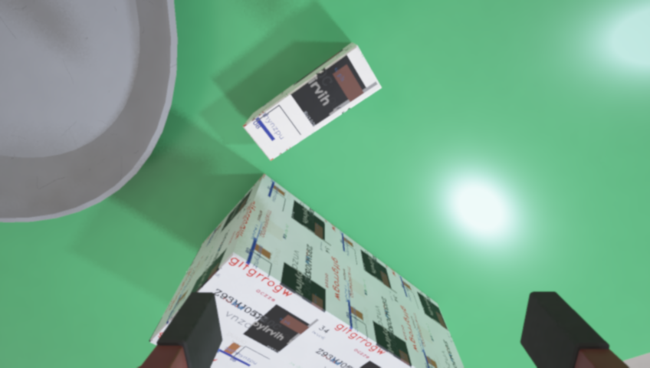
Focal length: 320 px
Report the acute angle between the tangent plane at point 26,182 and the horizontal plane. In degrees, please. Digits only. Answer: 42
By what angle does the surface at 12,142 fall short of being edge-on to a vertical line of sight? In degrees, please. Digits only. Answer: 90
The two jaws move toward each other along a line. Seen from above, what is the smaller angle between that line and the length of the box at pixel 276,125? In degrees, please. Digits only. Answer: 31
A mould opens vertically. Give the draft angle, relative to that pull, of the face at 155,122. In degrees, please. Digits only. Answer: 39
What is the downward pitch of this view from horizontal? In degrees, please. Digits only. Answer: 63
